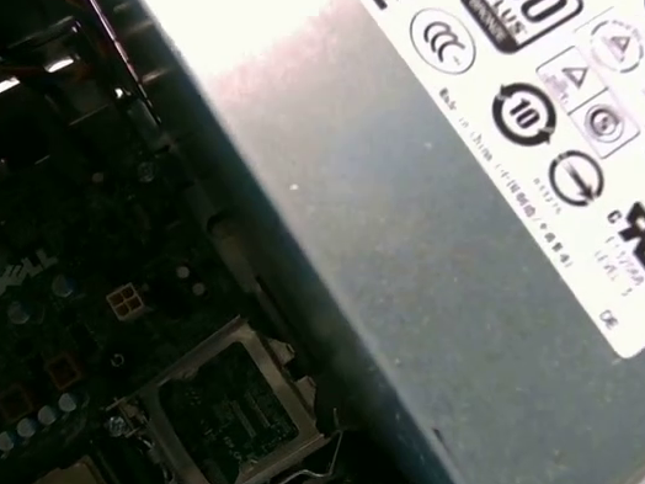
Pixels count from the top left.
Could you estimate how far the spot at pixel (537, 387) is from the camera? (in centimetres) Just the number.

4.3

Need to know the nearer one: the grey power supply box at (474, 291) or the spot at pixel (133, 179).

grey power supply box at (474, 291)

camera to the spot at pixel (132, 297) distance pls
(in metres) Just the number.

0.168

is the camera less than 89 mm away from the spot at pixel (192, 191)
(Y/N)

N.

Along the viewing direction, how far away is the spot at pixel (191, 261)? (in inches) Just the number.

7.3

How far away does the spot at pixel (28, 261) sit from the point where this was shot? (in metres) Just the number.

0.179

